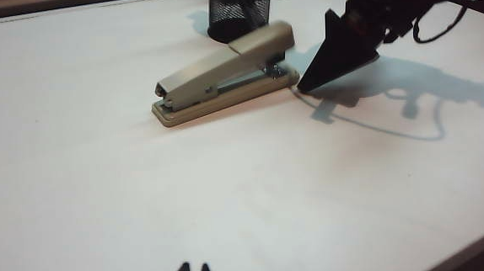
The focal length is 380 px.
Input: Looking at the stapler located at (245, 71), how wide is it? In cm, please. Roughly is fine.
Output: 5
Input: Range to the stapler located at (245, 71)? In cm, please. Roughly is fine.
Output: 36
